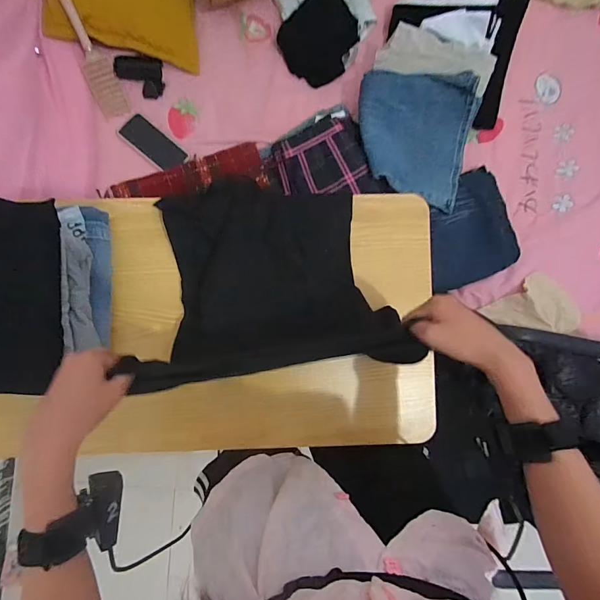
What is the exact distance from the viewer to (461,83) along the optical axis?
0.85 m

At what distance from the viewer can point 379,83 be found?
0.85m

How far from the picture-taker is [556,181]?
1.01 metres

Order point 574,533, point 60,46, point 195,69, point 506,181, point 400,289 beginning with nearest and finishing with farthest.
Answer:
point 574,533
point 400,289
point 60,46
point 195,69
point 506,181

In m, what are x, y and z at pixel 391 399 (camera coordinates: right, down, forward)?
(0.140, 0.162, 0.595)

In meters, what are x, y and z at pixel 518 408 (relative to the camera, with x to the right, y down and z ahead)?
(0.207, 0.107, 0.372)

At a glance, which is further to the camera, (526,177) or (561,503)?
(526,177)

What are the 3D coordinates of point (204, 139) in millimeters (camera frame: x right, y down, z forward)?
(-241, -386, 887)

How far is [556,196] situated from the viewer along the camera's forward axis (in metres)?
1.01

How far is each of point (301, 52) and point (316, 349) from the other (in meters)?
0.77

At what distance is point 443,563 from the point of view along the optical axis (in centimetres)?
37.1

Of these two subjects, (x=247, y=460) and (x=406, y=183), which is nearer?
(x=247, y=460)

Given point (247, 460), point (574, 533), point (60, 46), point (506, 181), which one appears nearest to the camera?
point (574, 533)

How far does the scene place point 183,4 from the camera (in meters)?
0.89

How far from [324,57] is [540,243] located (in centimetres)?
70.2

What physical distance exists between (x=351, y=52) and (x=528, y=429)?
926 mm

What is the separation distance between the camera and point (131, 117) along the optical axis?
86.6 centimetres

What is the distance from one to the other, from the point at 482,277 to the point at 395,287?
1.494ft

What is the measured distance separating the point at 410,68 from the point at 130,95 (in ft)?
2.09

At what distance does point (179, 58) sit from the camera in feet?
2.88

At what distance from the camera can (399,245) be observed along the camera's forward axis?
60.6 centimetres

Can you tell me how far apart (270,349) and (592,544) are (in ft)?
1.22

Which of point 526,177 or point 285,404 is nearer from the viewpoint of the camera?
point 285,404
